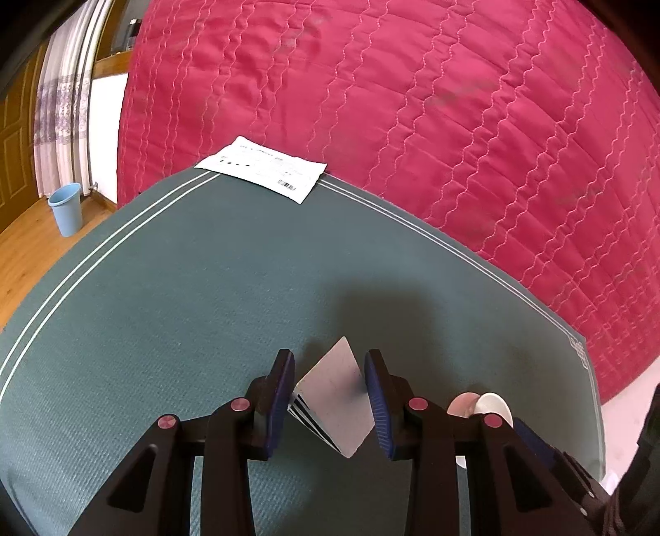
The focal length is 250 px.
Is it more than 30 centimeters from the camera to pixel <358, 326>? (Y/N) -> N
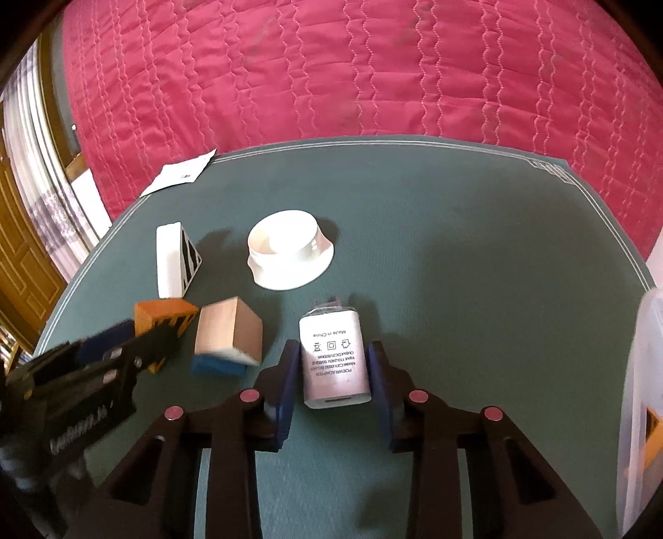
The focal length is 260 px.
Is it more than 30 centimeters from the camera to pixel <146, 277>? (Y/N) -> N
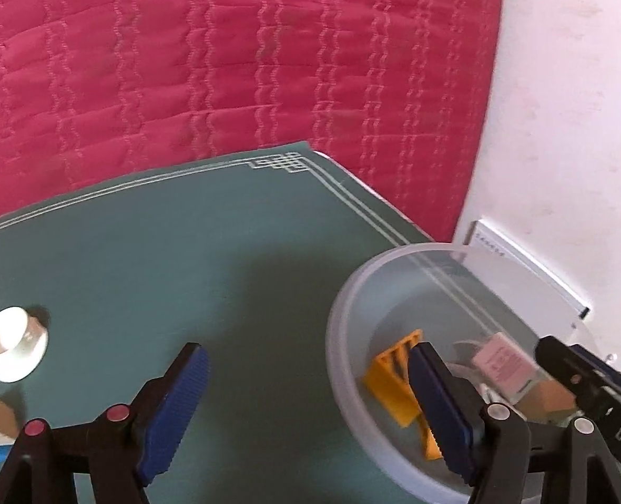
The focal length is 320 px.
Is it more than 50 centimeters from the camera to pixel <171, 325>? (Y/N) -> N
